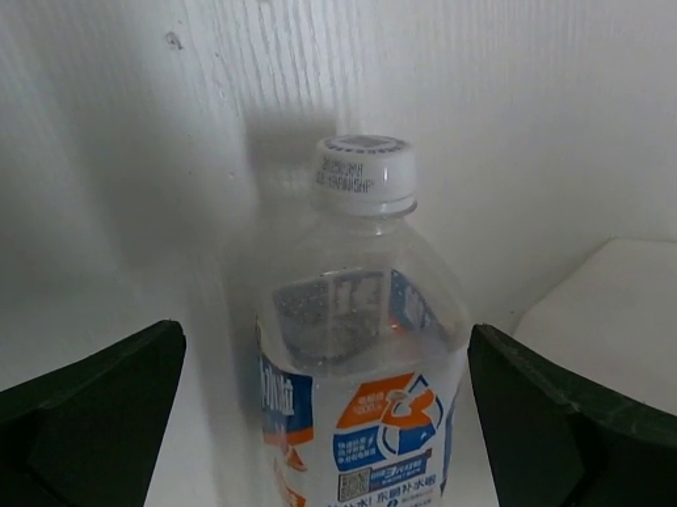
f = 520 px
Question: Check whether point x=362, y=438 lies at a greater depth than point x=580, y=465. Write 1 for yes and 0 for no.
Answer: 1

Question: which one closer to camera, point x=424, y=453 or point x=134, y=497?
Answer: Point x=134, y=497

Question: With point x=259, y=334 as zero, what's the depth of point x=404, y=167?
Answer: Roughly -3.5 cm

